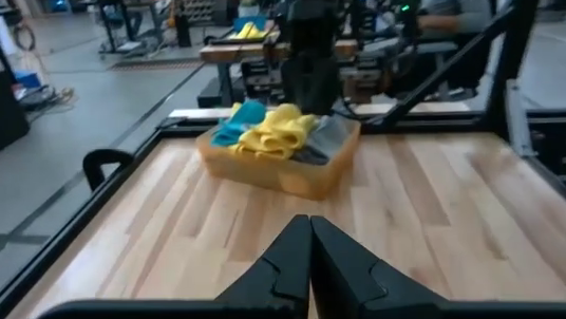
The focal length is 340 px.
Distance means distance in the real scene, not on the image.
What is the direct line distance between point (48,139) and point (50,146)?
0.171 m

If I'm looking through this camera, how far away is point (456,236)?
0.459 m

At what distance from the camera does point (11,131) appear?
3.091 m

If I'm looking through this camera, how far away is point (131,281)?
0.426 m

How distant is point (456,236) from point (11,131)?
3.794 m

